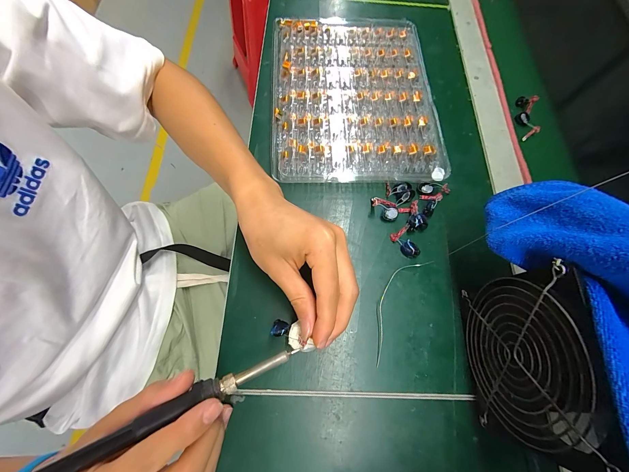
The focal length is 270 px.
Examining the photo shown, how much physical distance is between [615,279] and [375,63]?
34.3 cm

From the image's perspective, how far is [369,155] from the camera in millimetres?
303

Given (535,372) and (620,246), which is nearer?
(620,246)

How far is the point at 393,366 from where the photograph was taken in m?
0.25

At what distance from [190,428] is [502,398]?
22.9 cm

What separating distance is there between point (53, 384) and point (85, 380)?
36mm

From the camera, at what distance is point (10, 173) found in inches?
9.01

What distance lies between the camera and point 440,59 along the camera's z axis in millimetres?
405

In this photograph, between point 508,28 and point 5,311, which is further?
point 508,28

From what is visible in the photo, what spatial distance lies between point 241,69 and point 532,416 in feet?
4.86

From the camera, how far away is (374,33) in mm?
378

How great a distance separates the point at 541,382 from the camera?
177 millimetres

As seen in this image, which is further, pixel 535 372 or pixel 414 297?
pixel 414 297

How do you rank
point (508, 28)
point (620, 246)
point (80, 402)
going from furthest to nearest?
point (508, 28), point (80, 402), point (620, 246)

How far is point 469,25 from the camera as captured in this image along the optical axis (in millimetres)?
442

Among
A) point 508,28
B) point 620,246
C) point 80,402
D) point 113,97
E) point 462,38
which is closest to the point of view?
point 620,246

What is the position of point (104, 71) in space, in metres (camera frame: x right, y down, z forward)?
(-0.199, -0.156, 0.251)

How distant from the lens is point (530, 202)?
0.21 metres

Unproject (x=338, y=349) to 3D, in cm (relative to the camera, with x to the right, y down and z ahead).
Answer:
(2.3, 10.7, 25.0)

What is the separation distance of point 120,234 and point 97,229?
0.03m

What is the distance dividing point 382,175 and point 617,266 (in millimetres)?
202

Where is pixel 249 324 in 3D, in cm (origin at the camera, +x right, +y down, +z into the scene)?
(-6.3, 8.4, 25.5)

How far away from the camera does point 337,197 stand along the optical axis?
12.33 inches
